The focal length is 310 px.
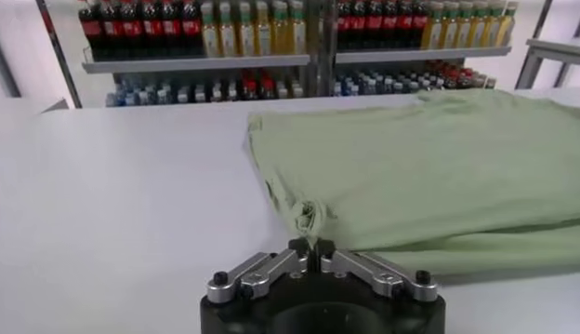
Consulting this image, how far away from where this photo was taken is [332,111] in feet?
1.662

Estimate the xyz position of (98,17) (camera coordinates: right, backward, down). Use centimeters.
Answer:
(-71.7, -115.4, -56.1)

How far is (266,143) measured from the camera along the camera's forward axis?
405mm

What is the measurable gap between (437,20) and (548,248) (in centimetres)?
138.1

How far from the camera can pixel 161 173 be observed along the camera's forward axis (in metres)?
0.346

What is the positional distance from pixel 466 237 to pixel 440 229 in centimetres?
2.2

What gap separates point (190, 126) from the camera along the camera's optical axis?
45.8 cm

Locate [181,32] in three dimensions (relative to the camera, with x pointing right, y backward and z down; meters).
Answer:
(-0.429, -1.219, -0.533)

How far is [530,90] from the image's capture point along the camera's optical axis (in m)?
0.631

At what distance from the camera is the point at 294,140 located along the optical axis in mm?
417

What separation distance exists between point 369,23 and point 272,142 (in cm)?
114.6

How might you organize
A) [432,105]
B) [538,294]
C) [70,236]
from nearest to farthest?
[538,294] → [70,236] → [432,105]

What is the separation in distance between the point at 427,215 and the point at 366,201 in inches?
2.24

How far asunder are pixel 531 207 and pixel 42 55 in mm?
2319

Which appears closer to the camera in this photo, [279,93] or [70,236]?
[70,236]

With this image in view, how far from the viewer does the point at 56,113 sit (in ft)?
1.625

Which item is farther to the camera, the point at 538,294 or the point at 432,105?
the point at 432,105

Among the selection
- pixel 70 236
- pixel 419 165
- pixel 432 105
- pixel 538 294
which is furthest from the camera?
pixel 432 105

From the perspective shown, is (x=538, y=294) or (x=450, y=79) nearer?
(x=538, y=294)

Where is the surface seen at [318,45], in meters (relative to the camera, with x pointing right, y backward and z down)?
(0.115, -1.241, -0.491)

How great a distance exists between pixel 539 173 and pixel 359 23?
1.152 metres

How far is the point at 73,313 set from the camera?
0.199 metres

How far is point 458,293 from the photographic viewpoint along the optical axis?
0.219 meters
